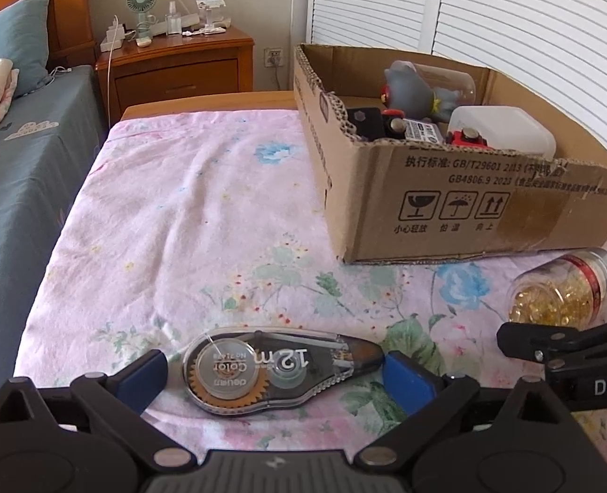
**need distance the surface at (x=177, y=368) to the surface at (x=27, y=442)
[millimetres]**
98 mm

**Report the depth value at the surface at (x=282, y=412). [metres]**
0.134 m

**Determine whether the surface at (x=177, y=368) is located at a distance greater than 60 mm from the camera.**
yep

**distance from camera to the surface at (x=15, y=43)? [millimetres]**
598 mm

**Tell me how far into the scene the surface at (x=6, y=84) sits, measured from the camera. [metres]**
0.585 m

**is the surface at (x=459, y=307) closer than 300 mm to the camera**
yep

